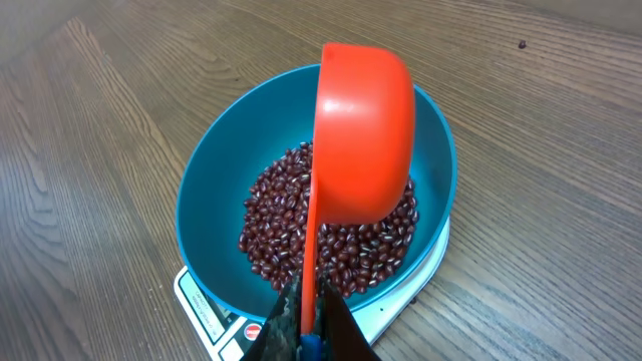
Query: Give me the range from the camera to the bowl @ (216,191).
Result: About 23.5 cm from the camera.
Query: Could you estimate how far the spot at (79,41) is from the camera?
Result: Depth: 62.9 cm.
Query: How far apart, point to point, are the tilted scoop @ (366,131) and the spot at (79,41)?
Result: I get 76.3 cm.
